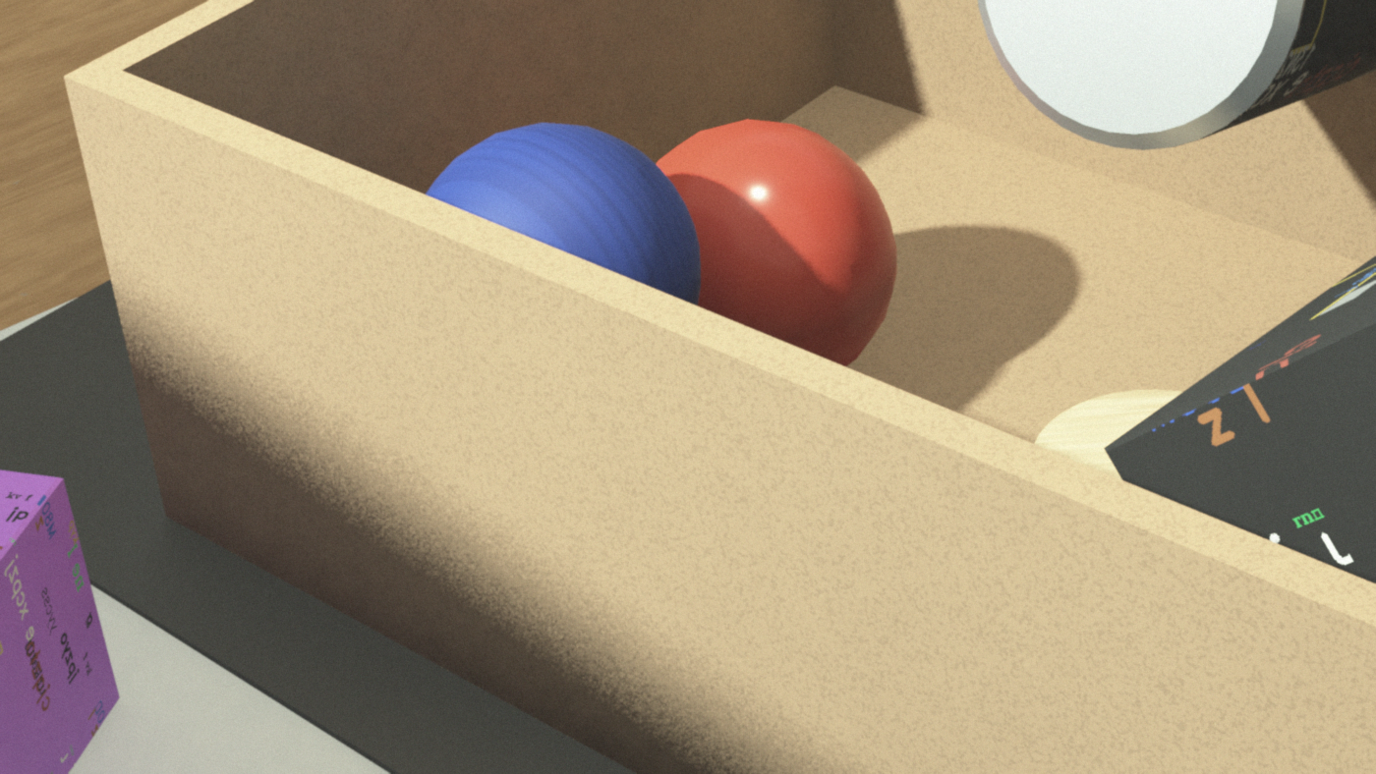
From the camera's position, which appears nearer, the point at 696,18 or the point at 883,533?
the point at 883,533

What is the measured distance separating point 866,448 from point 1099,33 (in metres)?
0.140

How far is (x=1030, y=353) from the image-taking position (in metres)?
0.668

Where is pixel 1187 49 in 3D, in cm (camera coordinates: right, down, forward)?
(10.2, -6.9, 54.6)

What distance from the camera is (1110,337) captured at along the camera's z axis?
672 mm

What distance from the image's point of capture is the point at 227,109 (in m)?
0.603

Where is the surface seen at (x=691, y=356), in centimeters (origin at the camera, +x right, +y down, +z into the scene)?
(0.1, -0.6, 47.8)

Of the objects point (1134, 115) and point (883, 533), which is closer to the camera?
point (883, 533)

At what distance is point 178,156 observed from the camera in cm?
56.0

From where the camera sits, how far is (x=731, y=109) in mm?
751

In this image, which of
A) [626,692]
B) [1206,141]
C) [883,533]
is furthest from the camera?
[1206,141]

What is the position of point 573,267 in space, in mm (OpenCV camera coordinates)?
(-21, -22, 498)

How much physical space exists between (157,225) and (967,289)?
22.0 cm

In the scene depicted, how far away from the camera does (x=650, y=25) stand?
0.710 metres

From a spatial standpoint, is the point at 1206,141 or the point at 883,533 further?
the point at 1206,141

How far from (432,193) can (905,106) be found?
22.0cm

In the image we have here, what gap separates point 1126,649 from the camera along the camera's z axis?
1.443 ft

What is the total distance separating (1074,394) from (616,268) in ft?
0.453

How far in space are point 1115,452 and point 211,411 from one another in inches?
8.24

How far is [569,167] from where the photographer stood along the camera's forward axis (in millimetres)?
578

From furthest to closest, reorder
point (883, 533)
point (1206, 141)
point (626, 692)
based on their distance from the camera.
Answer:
point (1206, 141) > point (626, 692) > point (883, 533)

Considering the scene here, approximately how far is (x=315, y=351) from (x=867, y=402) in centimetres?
15.1

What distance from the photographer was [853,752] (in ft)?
1.656
